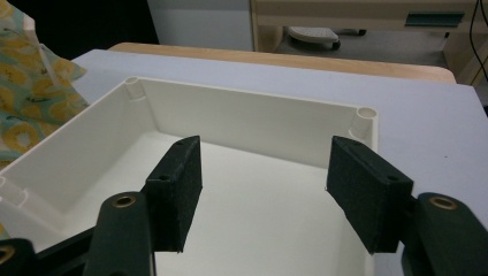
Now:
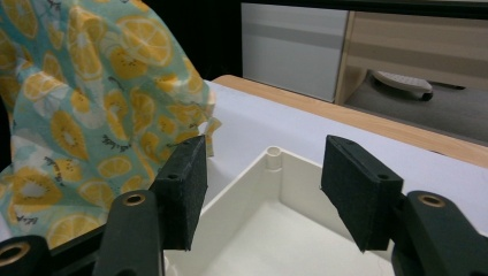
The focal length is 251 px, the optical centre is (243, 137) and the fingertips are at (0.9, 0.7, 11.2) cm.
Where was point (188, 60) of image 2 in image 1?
out of view
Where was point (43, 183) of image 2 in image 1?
out of view
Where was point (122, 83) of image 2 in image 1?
out of view
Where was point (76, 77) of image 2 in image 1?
out of view
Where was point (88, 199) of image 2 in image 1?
out of view
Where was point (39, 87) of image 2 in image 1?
out of view
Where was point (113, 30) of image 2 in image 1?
out of view
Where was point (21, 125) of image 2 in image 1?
out of view
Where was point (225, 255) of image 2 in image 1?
[102, 185]
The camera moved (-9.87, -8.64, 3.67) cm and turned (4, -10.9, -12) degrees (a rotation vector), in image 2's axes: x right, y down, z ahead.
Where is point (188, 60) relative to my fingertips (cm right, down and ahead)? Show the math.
In image 1: out of view, so can't triangulate
Estimated depth ≈ 22.7 cm
Right of the camera = (x - centre x) · depth / focal length = (188 - 243) · 22.7 / 251 = -5.0 cm
Down from the camera = (y - centre y) · depth / focal length = (60 - 137) · 22.7 / 251 = -7.0 cm
From the fingertips = (right, down, depth) - fingertips = (-5.0, -7.0, 22.7) - (0.9, 0.7, 11.2) = (-5.9, -7.7, 11.5) cm
Between the fingers? no
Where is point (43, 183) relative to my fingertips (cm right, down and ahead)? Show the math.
In image 1: out of view, so can't triangulate
Estimated depth ≈ 22.8 cm
Right of the camera ≈ -18.4 cm
Down from the camera ≈ 4.2 cm
From the fingertips = (right, down, depth) - fingertips = (-18.4, 4.2, 22.8) - (0.9, 0.7, 11.2) = (-19.3, 3.5, 11.6) cm
Between the fingers? no
